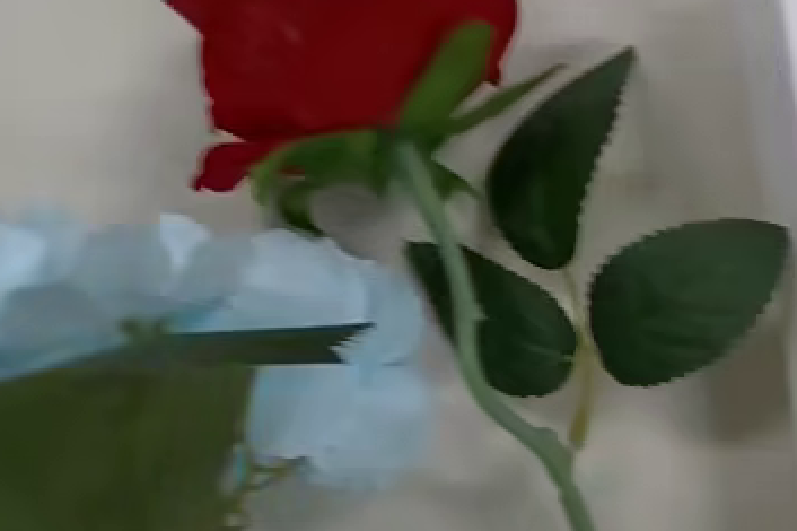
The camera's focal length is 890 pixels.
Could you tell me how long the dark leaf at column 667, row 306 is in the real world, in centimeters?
Roughly 4.7 centimeters

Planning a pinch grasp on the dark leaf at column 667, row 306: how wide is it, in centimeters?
Roughly 3.1 centimeters

